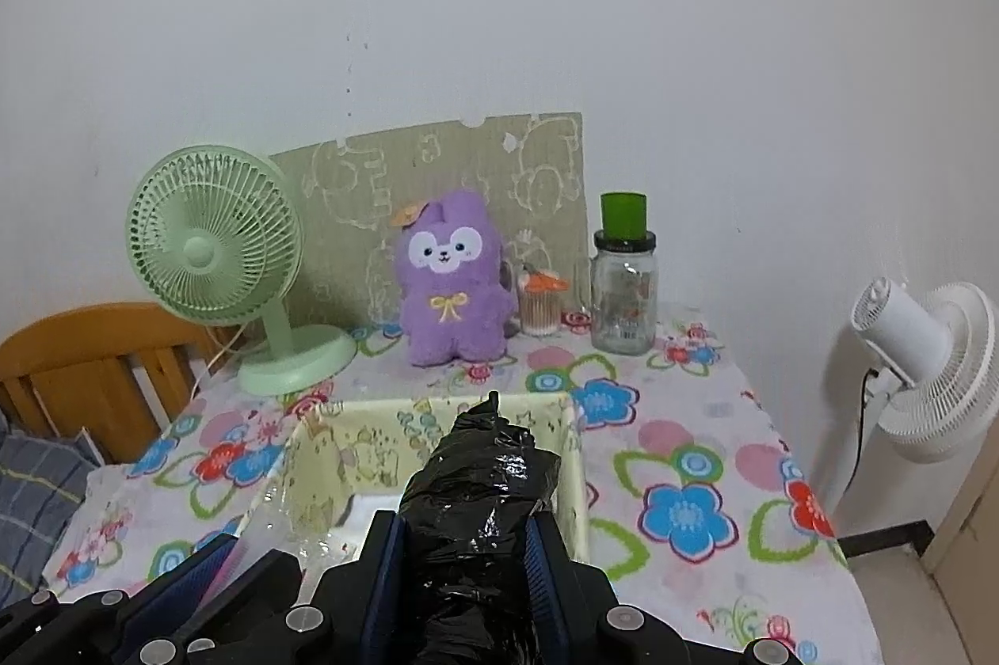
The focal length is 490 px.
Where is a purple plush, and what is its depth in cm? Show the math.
Pixel: (453, 281)
Edges: (398, 283), (502, 273)
Size in pixels = √((502 - 398)² + (283 - 273)²) = 104 px
Actual size ≈ 12.7 cm
Distance from the camera = focal length · actual size / size in pixels = 490 · 12.7 / 104 = 59.8 cm
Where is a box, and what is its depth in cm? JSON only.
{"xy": [309, 463], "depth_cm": 33.8}
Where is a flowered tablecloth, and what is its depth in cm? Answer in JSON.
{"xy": [687, 518], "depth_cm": 34.1}
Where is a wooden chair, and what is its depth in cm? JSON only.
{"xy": [85, 374], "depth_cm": 80.1}
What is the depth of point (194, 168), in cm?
39.9
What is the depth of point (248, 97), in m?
0.544
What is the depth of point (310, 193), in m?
0.624
